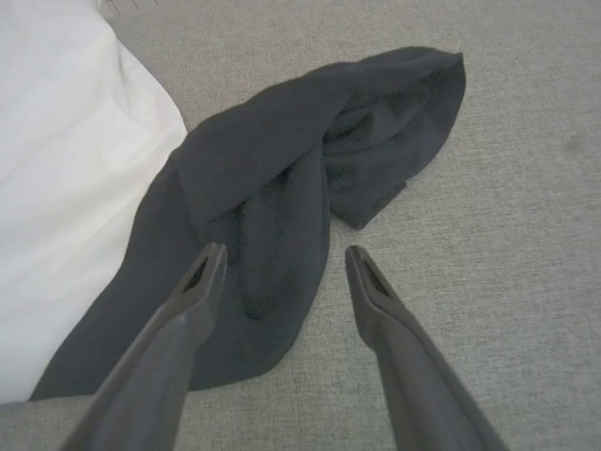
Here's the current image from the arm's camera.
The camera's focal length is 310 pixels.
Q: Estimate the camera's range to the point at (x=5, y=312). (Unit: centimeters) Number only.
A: 14.4
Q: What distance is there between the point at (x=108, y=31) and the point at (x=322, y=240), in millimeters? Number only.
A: 227
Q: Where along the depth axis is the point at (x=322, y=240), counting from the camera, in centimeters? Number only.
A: 15.3
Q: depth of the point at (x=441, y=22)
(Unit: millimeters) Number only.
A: 222
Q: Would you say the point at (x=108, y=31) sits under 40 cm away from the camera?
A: Yes.
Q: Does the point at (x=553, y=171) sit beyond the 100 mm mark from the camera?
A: Yes.
